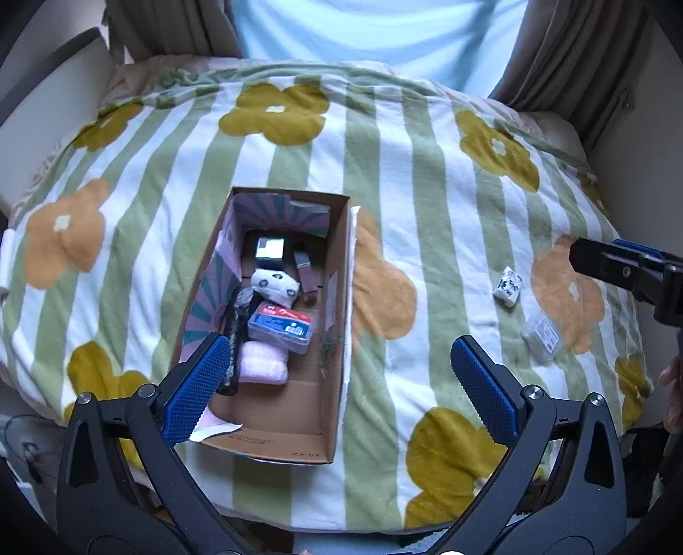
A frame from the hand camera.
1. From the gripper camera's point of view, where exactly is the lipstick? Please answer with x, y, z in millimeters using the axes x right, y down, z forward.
[-51, 16, 369]
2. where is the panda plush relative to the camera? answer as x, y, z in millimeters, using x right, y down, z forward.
[-87, 30, 340]
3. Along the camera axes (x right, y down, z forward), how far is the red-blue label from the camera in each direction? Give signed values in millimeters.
[-72, 79, 306]
